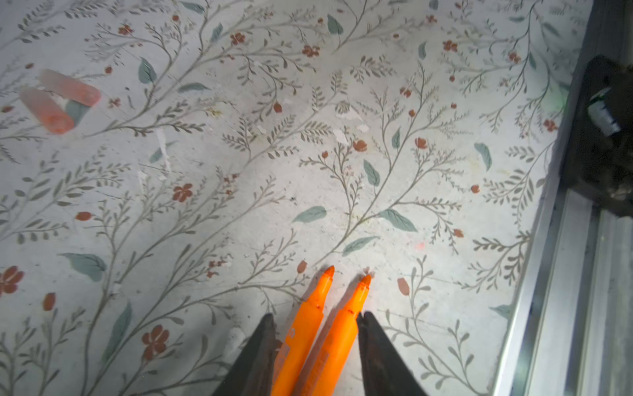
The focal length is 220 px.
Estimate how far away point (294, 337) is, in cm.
12.4
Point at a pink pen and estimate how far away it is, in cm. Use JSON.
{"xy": [58, 83], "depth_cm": 17.6}
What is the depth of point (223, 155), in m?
0.176
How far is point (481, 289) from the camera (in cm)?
15.7
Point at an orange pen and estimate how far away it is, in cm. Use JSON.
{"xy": [304, 329], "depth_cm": 12.6}
